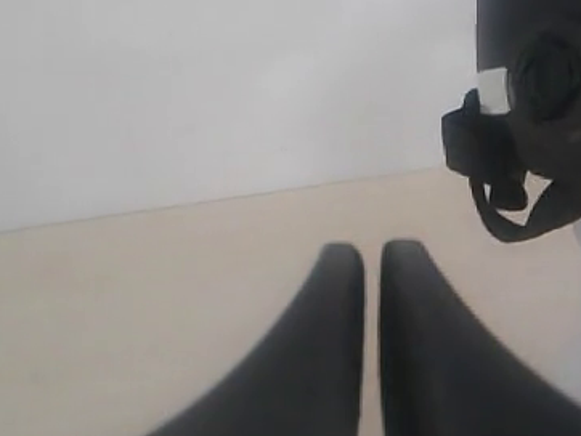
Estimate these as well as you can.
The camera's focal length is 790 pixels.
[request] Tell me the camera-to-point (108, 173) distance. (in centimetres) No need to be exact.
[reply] 76cm
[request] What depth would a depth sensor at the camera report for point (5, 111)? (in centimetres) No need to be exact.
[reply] 71cm
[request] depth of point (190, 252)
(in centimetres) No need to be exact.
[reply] 72cm
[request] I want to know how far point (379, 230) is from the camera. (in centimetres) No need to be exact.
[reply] 73cm
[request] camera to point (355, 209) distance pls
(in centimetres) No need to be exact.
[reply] 77cm
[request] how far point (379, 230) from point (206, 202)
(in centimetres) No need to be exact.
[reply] 18cm
